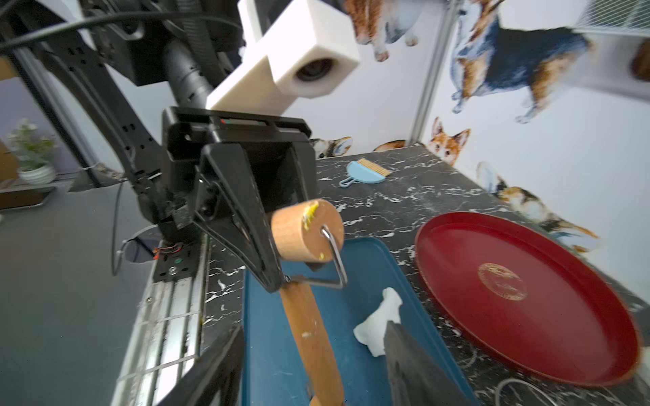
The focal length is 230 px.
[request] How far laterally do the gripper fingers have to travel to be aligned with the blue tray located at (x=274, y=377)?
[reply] Left by 5.3 cm
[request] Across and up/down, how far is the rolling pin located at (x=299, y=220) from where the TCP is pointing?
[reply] Left by 1.0 cm, up by 2.7 cm
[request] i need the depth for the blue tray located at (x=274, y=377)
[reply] Around 28.8 cm
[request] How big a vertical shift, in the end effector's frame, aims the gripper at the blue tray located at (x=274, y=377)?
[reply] Down by 22.2 cm
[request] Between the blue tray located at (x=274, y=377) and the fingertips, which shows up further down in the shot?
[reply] The blue tray located at (x=274, y=377)
